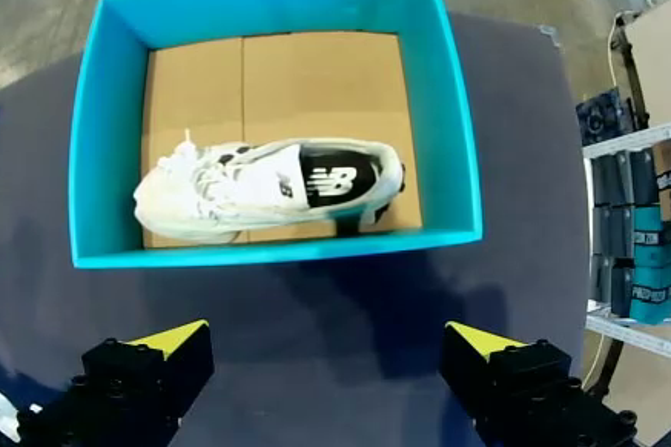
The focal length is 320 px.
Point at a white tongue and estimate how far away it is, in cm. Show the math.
Pixel: (271, 182)
Edge pixels: (266, 156), (272, 206)
Size in the image = sqrt((272 - 266)^2 + (206 - 156)^2) = 50 px
Actual size ≈ 4.4 cm
Distance = focal length * actual size / size in the image = 320 * 4.4 / 50 = 28.2 cm
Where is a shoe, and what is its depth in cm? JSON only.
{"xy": [209, 194], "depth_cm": 28.7}
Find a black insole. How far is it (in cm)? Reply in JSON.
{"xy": [340, 177], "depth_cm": 33.4}
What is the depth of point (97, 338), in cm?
36.0
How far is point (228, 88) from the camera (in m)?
0.381
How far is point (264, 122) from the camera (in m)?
0.384
